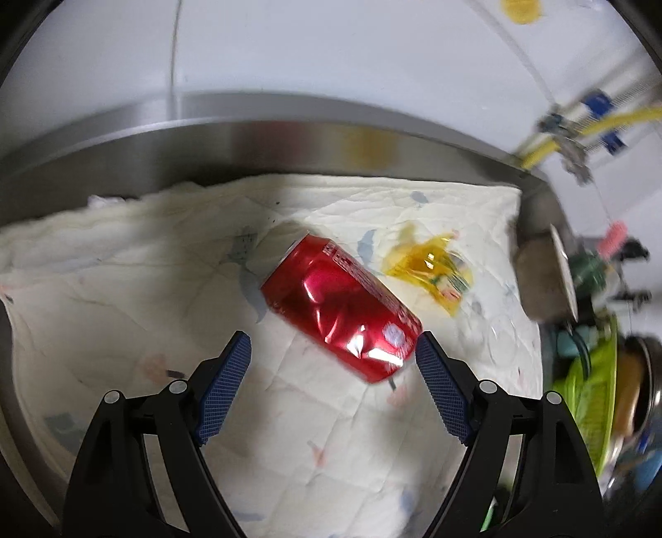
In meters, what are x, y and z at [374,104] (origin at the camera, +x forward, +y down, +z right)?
(0.153, -0.115, 0.029)

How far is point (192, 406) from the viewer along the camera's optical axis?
0.209ft

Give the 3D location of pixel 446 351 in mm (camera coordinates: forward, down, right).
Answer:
(251, 93, 124)

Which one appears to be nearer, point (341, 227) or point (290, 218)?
point (290, 218)

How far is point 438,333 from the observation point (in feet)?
0.83

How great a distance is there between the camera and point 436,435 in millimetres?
211

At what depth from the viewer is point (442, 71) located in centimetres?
12.9

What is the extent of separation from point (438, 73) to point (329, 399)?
261 millimetres

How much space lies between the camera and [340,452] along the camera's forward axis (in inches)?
6.74

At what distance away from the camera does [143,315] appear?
143mm

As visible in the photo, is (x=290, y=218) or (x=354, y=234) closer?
(x=290, y=218)

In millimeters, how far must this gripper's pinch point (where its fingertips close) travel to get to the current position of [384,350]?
44

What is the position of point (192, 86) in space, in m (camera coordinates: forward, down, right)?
(0.093, -0.095, -0.074)

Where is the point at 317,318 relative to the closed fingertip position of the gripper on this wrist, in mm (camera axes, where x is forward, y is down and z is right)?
(19, -4, -9)

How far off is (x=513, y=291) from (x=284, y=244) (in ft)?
1.25

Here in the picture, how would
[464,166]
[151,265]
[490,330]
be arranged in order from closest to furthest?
1. [151,265]
2. [464,166]
3. [490,330]

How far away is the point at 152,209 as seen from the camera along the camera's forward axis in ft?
0.35

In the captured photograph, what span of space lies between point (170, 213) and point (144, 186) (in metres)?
0.03

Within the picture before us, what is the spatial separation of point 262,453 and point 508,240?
499 millimetres

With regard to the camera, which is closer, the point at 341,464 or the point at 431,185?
the point at 341,464

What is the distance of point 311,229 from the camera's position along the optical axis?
0.723ft

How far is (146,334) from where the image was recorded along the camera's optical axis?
0.461 ft

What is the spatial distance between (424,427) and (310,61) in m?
0.31

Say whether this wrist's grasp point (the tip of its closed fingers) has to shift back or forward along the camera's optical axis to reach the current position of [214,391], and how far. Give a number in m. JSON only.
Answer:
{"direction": "back", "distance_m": 0.058}

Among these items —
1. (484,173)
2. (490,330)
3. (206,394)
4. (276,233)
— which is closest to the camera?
(206,394)

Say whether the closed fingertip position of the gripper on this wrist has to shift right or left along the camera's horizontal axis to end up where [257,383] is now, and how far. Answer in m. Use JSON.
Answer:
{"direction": "left", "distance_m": 0.055}

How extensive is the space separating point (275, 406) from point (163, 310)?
0.11m
